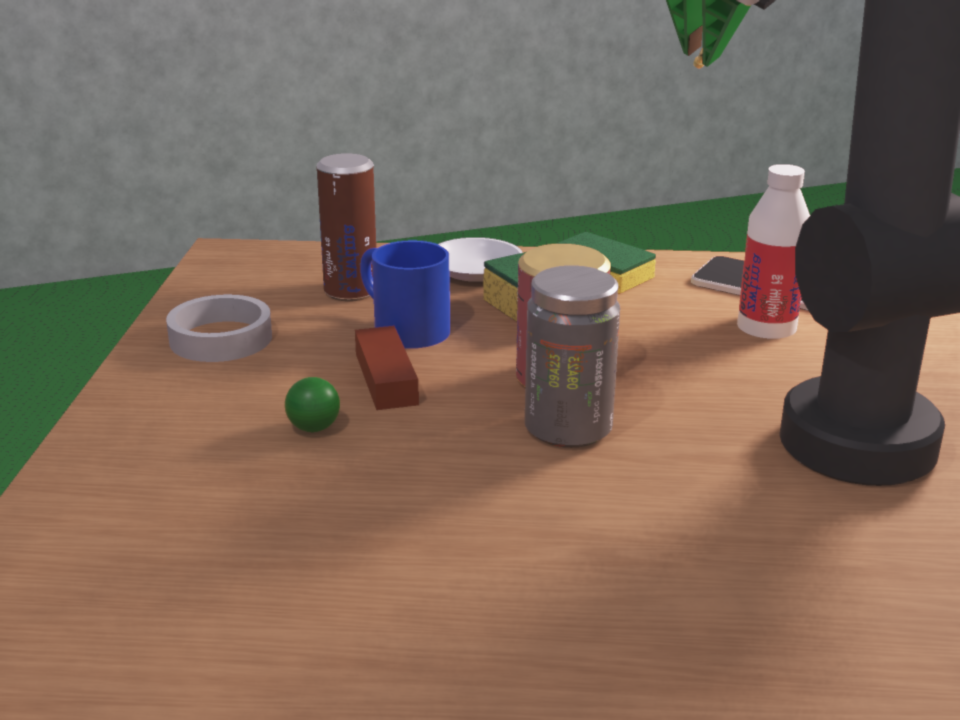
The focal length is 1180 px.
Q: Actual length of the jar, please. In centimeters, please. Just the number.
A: 14
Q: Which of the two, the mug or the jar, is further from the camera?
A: mug
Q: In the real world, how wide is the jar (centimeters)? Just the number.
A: 7
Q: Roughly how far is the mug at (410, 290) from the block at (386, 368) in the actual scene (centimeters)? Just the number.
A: 9
